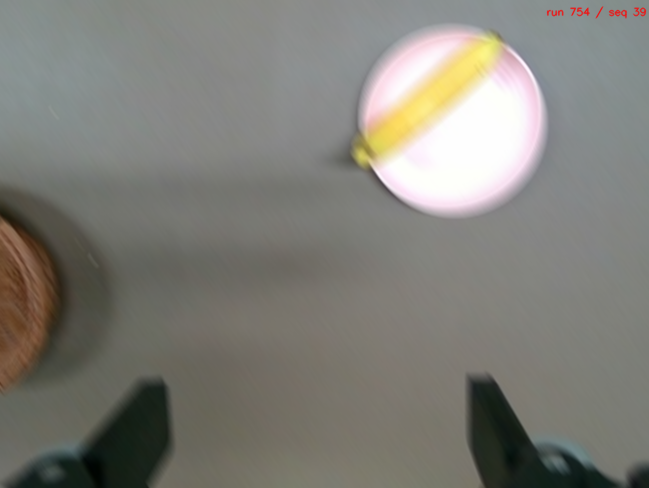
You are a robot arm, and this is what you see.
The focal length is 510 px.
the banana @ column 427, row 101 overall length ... 191 millimetres
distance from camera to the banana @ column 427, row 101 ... 525 millimetres
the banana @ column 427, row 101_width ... 37 millimetres
